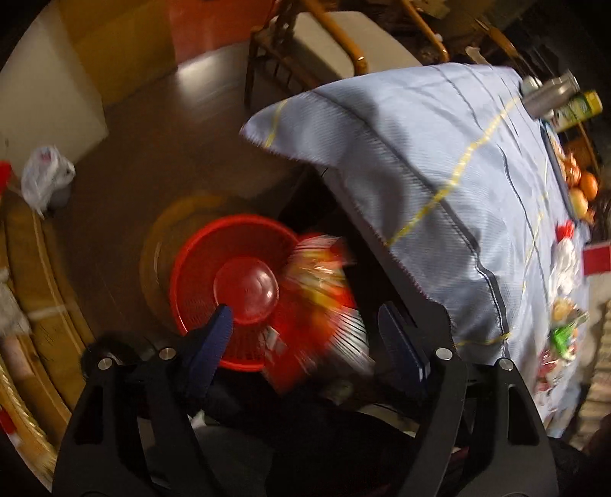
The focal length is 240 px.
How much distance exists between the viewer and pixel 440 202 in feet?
0.486

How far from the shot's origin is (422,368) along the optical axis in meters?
0.065

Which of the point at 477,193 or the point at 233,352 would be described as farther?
the point at 233,352

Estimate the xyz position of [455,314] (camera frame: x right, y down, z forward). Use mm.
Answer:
(131, 61, 171)

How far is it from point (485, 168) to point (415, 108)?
105 mm

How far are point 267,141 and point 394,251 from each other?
15.1 cm

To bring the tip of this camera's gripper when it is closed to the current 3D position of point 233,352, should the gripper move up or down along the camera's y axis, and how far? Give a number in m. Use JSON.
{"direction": "down", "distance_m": 0.123}

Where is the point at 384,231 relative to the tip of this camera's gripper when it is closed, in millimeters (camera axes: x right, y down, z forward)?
(65, -46, 56)

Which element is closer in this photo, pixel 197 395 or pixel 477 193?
pixel 197 395

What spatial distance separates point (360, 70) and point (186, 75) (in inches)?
43.74

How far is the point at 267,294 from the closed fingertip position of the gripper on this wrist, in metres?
0.292

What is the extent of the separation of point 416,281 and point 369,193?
0.079m

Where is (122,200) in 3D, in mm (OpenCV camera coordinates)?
(-766, -184, 745)

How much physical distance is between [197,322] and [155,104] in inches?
45.72

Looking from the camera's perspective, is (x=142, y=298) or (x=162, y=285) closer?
(x=162, y=285)

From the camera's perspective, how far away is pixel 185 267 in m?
0.291

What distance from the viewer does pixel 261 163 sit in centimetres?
91.0

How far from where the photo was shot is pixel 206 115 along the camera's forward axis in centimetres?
89.7

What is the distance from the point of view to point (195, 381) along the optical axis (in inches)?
2.52

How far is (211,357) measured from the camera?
8.1cm

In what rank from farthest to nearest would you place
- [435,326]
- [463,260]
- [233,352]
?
[233,352] > [435,326] > [463,260]

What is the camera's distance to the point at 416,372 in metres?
0.066

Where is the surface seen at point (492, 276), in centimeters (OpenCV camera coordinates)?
(15.0, 2.6, 14.4)

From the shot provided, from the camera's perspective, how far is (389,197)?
168 mm

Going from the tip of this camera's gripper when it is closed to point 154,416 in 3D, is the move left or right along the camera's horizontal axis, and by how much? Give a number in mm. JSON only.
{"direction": "left", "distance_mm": 40}

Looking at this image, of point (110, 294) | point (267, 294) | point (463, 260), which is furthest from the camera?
point (110, 294)

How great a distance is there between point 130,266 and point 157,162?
445 millimetres
